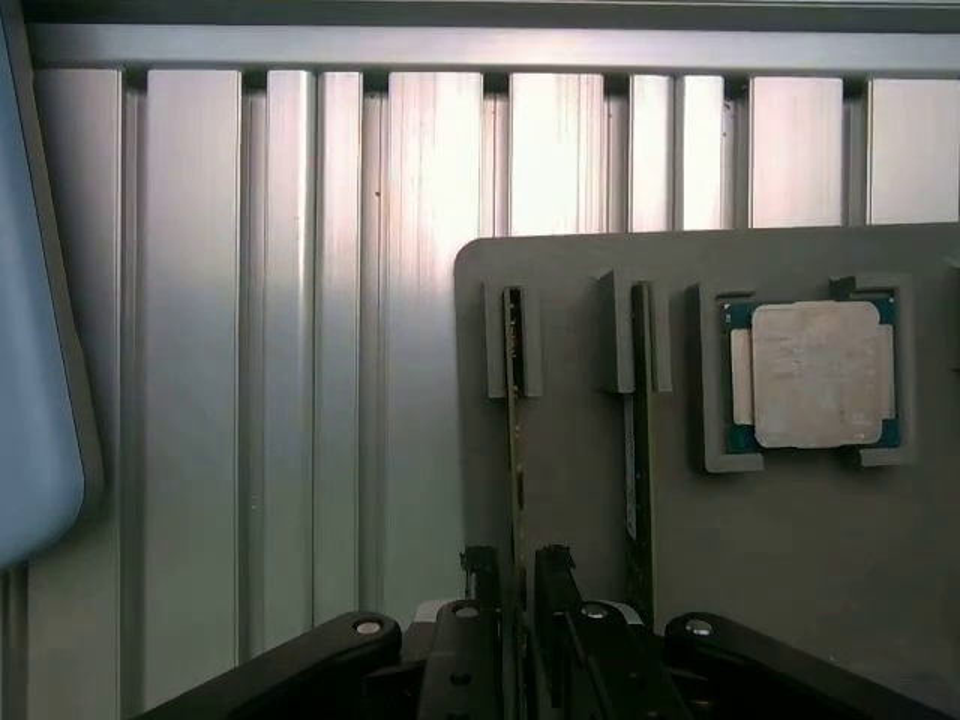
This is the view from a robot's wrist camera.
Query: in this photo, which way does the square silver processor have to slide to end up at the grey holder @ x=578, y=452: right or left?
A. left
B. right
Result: A.
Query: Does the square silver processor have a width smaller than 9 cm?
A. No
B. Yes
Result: B.
